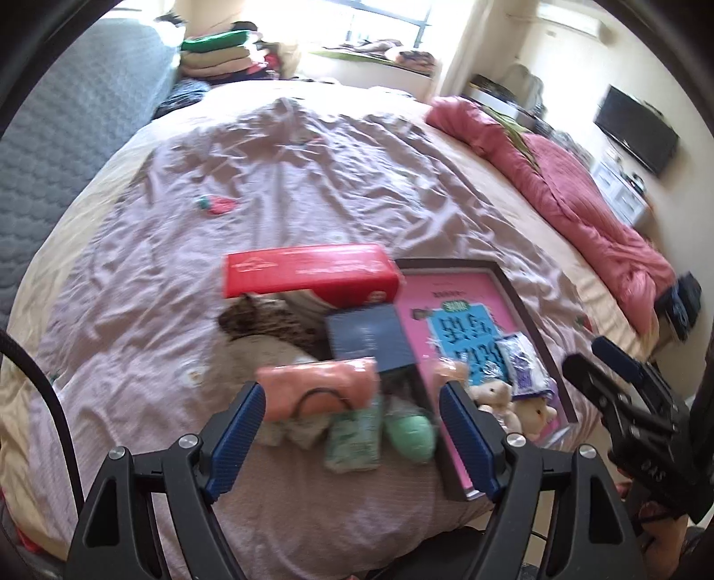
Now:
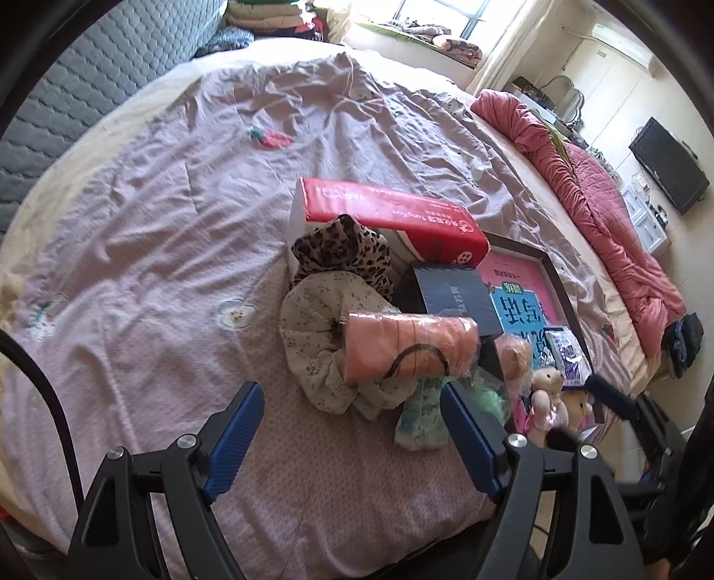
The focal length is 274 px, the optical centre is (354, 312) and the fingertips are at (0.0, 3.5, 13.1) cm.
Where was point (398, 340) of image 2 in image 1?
[299, 387]
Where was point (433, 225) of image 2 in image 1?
[339, 276]
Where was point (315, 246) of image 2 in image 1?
[231, 319]
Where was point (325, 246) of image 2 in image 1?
[238, 318]
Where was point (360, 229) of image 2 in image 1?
[260, 302]
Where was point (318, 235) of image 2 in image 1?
[231, 311]
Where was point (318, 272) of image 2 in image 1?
[238, 338]
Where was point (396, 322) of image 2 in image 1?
[297, 372]
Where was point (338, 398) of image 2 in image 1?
[267, 434]
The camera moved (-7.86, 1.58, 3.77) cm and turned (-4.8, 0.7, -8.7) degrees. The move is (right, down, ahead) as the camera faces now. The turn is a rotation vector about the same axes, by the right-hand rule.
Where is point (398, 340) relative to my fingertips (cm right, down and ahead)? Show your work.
Match in image 1: (299, 387)
Lens distortion: small
With the camera's turn undone = (299, 387) rotated by (4.8, -0.7, 8.7) degrees = (288, 354)
Shift in x = 288 - 398 = -110 px
Pixels from centre = 288 - 354 = -66 px
Depth = (focal length × move right - pixels from centre × move ahead) / shift = (274 × (-7.86) - (-66) × 3.77) / (-110) = (-2153.64 - (-248.82)) / (-110) = -1904.82 / (-110) = 17.3 cm
Right of the camera = (x - centre x) × depth / focal length = (398 - 354) × 17.3 / 274 = 2.8 cm
Down from the camera = (y - centre y) × depth / focal length = (340 - 312) × 17.3 / 274 = 1.8 cm
From the fingertips = (right, down, depth) - fingertips = (2.8, 1.8, 17.3) - (0.0, 3.5, 13.1) = (2.8, -1.7, 4.2) cm
Between the fingers? no
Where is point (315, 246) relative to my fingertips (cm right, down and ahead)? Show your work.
Match in image 1: (231, 319)
Lens distortion: too large to triangulate
Depth ≈ 17.0 cm
Right of the camera = (x - centre x) × depth / focal length = (315 - 354) × 17.0 / 274 = -2.4 cm
Down from the camera = (y - centre y) × depth / focal length = (246 - 312) × 17.0 / 274 = -4.1 cm
From the fingertips = (right, down, depth) - fingertips = (-2.4, -4.1, 17.0) - (0.0, 3.5, 13.1) = (-2.4, -7.6, 3.9) cm
Between the fingers? no
